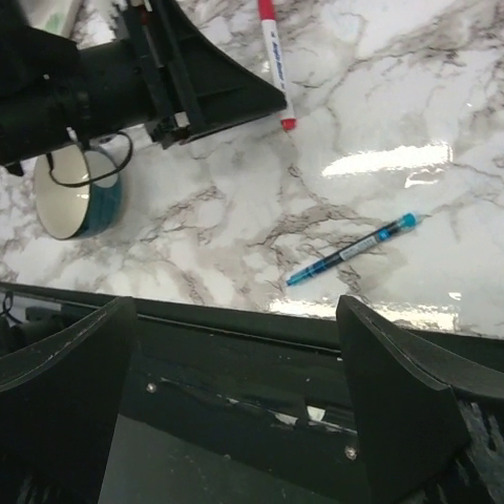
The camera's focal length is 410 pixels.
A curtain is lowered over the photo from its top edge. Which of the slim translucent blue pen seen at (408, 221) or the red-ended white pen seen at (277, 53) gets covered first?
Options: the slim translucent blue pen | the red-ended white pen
the red-ended white pen
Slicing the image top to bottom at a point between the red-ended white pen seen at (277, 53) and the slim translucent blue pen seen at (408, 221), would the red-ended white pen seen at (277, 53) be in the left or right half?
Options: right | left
left
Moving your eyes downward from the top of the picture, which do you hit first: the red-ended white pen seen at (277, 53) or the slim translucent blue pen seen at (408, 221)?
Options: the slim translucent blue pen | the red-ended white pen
the red-ended white pen
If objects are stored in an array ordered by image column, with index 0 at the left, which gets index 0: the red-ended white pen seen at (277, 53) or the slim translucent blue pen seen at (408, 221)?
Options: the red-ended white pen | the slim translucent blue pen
the red-ended white pen
